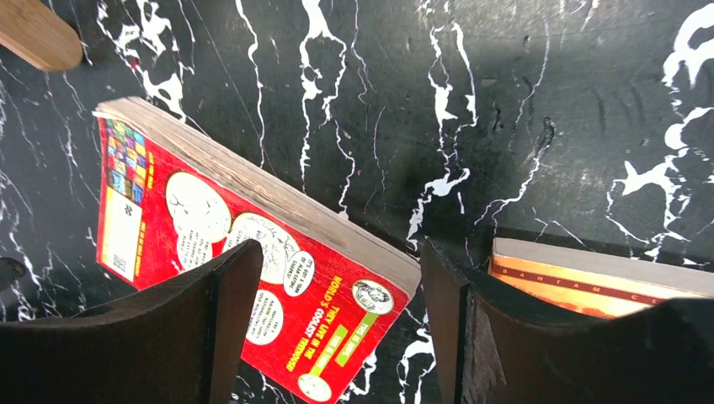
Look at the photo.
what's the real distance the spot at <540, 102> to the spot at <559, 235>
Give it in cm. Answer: 6.2 centimeters
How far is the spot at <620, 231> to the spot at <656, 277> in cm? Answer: 2.2 centimeters
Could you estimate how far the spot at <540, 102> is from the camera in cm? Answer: 15.2 centimeters
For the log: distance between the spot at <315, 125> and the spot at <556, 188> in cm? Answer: 11.8 centimeters
